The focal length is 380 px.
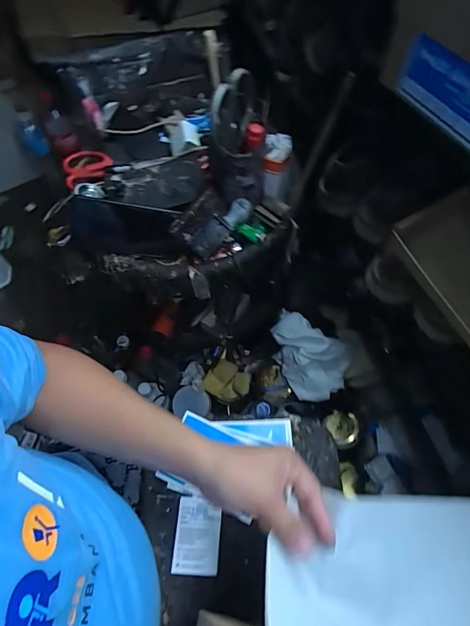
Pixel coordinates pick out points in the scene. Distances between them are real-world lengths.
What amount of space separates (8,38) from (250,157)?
100.8cm

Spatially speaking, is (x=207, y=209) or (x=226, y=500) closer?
(x=226, y=500)

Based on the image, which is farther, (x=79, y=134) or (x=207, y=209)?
(x=79, y=134)

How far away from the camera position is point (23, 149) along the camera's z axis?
121.6 cm

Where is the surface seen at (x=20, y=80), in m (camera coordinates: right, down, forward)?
(-0.630, -0.683, 1.107)

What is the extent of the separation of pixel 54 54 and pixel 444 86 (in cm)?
104.6

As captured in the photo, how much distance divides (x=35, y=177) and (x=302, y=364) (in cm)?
108.4

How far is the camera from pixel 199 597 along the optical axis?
16.22 inches

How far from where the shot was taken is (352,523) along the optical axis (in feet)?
1.155

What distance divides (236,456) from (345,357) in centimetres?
58.2

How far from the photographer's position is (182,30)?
1048mm

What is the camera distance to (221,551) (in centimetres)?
43.8

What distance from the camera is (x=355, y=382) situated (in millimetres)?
897

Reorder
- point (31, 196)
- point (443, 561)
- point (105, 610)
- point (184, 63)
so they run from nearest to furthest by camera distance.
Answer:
point (105, 610) < point (443, 561) < point (184, 63) < point (31, 196)

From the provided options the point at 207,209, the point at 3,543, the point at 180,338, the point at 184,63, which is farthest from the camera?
the point at 184,63

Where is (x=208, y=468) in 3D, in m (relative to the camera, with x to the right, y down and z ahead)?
(-0.025, 0.151, 0.366)

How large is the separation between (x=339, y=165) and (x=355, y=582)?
1.893 ft

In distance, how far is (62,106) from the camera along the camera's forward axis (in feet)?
3.725

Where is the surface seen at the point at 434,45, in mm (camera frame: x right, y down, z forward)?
(210, -282, 396)

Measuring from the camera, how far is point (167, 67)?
108.4cm

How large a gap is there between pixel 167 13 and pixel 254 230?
0.838m

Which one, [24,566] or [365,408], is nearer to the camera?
[24,566]

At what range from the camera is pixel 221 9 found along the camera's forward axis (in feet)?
3.543
